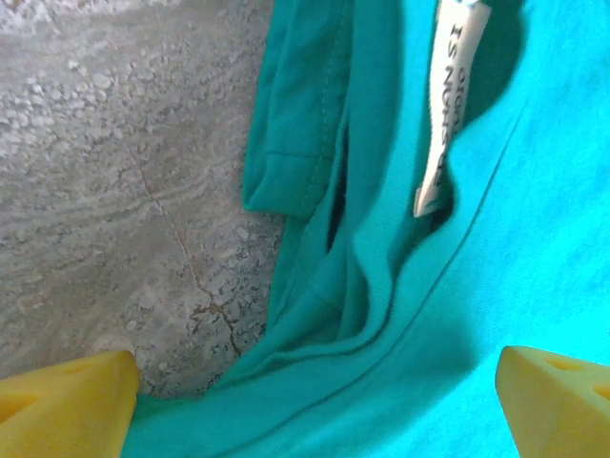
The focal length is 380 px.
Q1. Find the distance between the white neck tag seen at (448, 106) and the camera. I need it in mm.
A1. 71mm

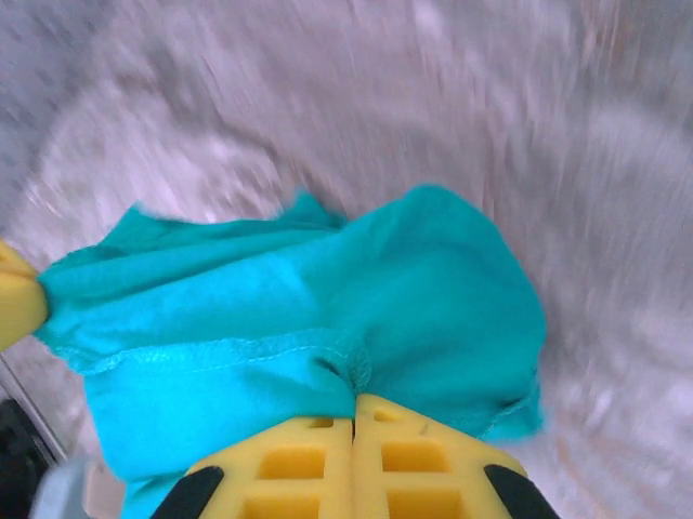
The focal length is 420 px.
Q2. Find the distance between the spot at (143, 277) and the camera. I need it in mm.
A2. 128mm

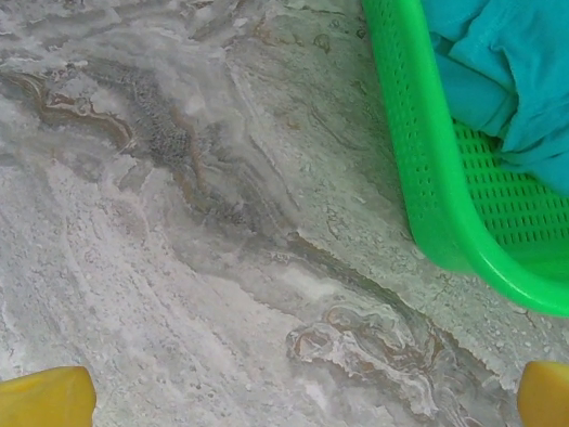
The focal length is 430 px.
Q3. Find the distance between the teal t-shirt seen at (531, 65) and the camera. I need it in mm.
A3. 264mm

